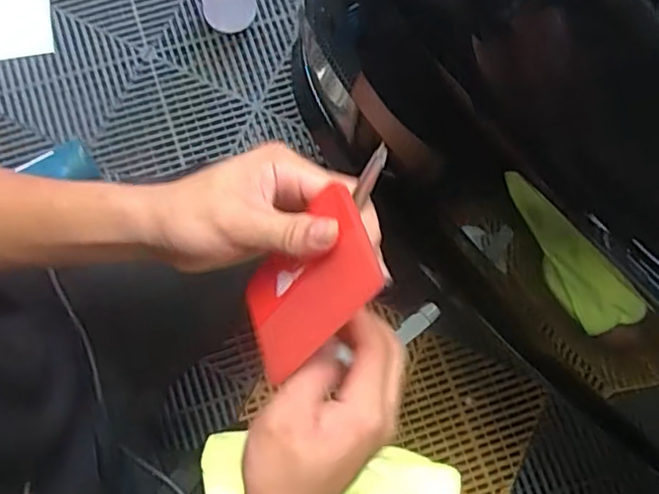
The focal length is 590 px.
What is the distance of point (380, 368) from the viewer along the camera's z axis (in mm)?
343

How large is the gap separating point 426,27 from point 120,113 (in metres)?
0.494

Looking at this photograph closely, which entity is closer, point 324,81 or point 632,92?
point 324,81

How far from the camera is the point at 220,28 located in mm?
959

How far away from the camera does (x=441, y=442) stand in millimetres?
848

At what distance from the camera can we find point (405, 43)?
2.432 ft

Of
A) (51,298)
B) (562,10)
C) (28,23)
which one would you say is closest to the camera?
(51,298)

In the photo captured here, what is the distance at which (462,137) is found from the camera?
31.57 inches

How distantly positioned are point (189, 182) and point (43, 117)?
27.75 inches

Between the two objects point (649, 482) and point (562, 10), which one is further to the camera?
point (649, 482)

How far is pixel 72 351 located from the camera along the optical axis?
483mm

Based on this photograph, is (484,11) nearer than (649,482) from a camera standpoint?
Yes

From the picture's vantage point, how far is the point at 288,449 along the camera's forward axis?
12.29 inches

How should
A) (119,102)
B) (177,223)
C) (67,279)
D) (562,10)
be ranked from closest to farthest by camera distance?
(177,223)
(67,279)
(562,10)
(119,102)

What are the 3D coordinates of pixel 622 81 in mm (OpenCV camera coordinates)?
(344, -193, 708)

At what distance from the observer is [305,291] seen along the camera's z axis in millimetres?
331

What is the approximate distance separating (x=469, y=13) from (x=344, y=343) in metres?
0.507

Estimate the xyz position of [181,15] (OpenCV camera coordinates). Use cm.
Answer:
(-24.2, -37.7, 97.2)

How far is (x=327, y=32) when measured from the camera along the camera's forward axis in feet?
2.404

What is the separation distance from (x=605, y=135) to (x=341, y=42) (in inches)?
13.65

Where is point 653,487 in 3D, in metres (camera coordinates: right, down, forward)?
(0.454, 0.337, 0.819)

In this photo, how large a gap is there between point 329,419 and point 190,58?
785 mm

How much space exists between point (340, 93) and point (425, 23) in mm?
215
